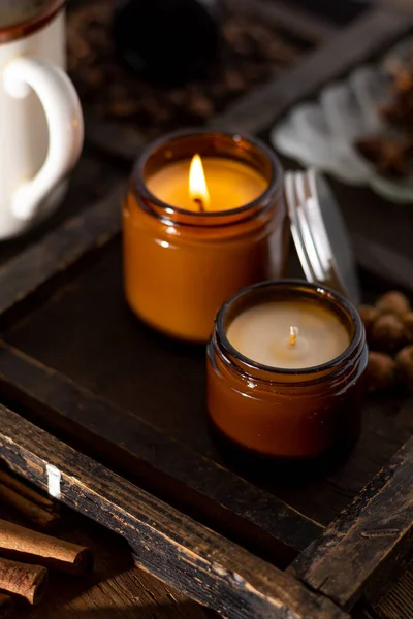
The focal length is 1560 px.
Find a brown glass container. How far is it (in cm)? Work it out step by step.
Pixel: (199, 240)
Opposite edges: (158, 329), (245, 137)
Span in pixels = √((245 - 158)² + (329 - 137)²) = 211 px
Actual span ≈ 8.7 cm
Distance from the camera = focal length · actual span / span in pixels = 1560 · 8.7 / 211 = 64.3 cm
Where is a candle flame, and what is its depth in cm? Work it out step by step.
Pixel: (198, 184)
Opposite edges: (194, 155), (201, 209)
Span in pixels = √((201 - 194)² + (209 - 155)²) = 54 px
Actual span ≈ 2.3 cm
Distance from the camera = focal length · actual span / span in pixels = 1560 · 2.3 / 54 = 66.4 cm
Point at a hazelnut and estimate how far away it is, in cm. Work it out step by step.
Pixel: (380, 371)
Opposite edges: (380, 353), (380, 389)
Span in pixels = 389 - 353 = 36 px
Actual span ≈ 1.5 cm
Distance from the camera = focal length · actual span / span in pixels = 1560 · 1.5 / 36 = 65.0 cm
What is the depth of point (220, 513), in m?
0.604
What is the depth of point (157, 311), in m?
0.661
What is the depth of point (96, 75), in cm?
84.6
